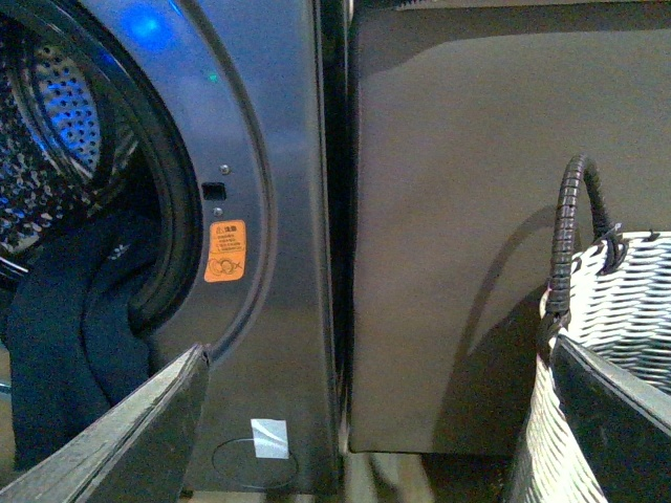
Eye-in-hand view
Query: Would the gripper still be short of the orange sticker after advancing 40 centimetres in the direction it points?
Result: no
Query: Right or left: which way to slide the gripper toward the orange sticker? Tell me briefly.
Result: Left, judging by the image.
